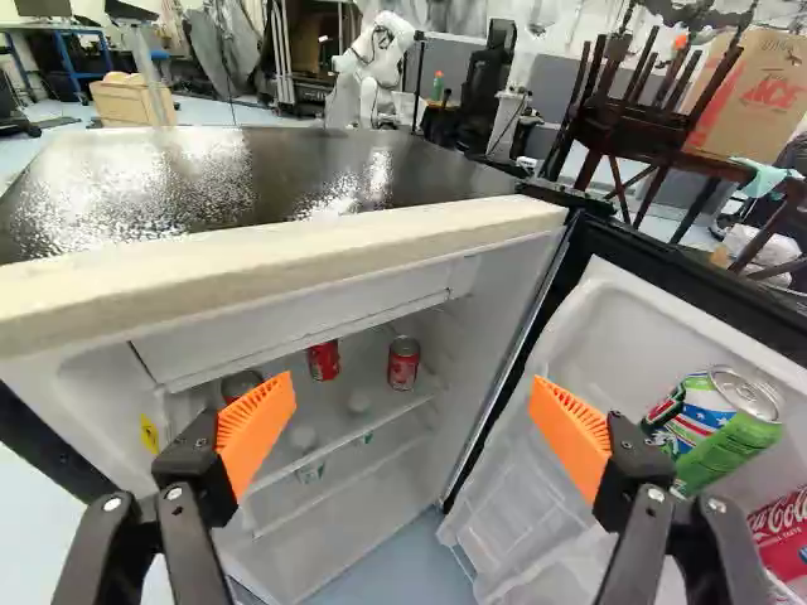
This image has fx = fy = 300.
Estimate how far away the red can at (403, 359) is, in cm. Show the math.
Actual span ≈ 10.6 cm
Edge pixels: (401, 390), (406, 336)
Span in the image = √((406 - 401)² + (390 - 336)²) = 54 px
Depth = focal length × actual span / span in the image = 300 × 10.6 / 54 = 58.9 cm
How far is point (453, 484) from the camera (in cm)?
73.1
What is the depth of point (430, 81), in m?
2.756
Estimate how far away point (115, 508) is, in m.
0.094
